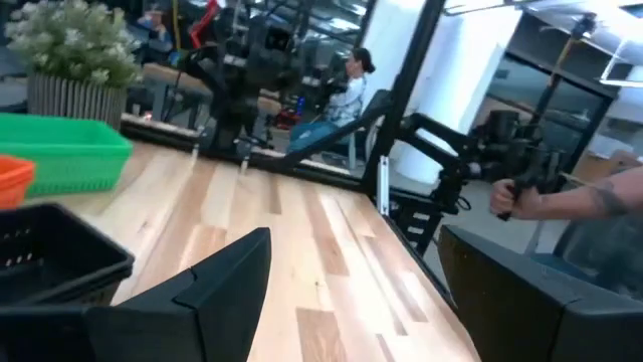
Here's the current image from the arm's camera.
[request] Could you figure out which of the surface at (4,255) and the surface at (504,260) is farther away?
[reply] the surface at (4,255)
[request] Could you figure out which of the surface at (230,219) and the surface at (457,55) is farther away?
[reply] the surface at (457,55)
[request] Could you figure out which of the surface at (542,98) and the surface at (221,342) is farther away?
[reply] the surface at (542,98)
